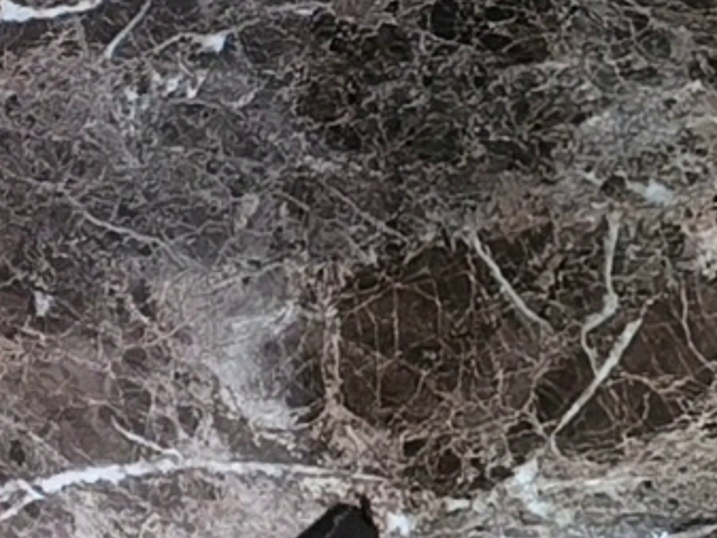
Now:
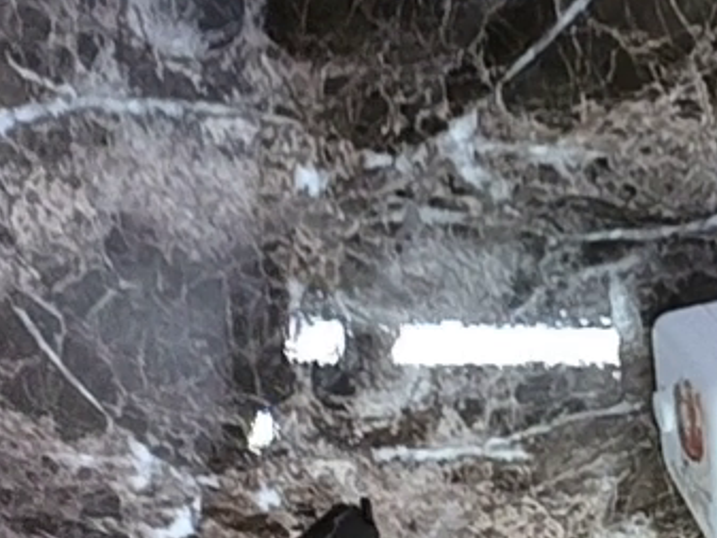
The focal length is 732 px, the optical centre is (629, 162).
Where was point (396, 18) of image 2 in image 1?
[458, 389]
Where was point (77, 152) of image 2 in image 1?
[189, 503]
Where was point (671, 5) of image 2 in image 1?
[689, 348]
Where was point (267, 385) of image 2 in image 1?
out of view
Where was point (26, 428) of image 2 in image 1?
out of view
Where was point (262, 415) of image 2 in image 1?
out of view
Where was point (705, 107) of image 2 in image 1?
out of view
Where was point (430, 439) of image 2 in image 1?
out of view
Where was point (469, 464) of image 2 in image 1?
out of view
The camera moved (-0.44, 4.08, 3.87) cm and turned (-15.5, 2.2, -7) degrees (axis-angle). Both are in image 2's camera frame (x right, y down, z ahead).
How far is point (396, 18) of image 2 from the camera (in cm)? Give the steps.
Same point in image 1: (458, 389)
Lens distortion: too large to triangulate
Depth by eye ≈ 18.0 cm
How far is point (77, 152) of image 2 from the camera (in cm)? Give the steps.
Same point in image 1: (189, 503)
Lens distortion: too large to triangulate
Depth by eye ≈ 16.3 cm
